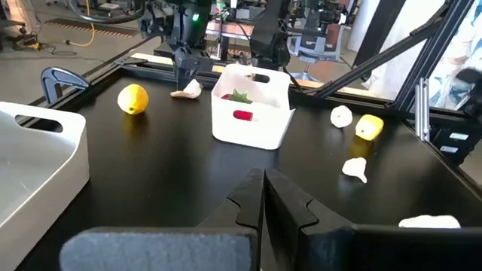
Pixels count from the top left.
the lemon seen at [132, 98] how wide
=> 5.2 centimeters
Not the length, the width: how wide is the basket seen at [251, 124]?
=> Probably around 12.8 centimeters.
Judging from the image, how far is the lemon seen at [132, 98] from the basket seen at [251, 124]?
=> Estimated: 22.1 centimeters.
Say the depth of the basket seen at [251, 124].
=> About 39.4 centimeters.
